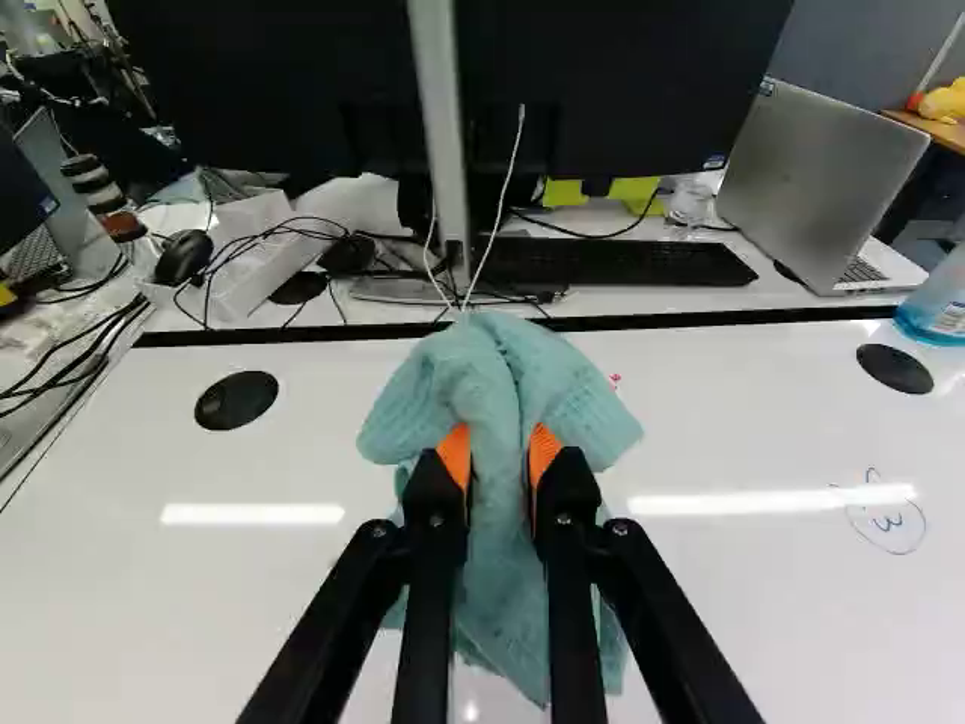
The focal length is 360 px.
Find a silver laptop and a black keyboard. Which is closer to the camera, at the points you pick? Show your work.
Silver laptop: at (819, 166), depth ≈ 50.7 cm
Black keyboard: at (520, 260), depth ≈ 55.8 cm
Depths: 50.7 < 55.8
Closer: silver laptop
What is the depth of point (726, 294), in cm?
55.8
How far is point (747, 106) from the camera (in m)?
0.470
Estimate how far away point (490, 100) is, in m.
0.425
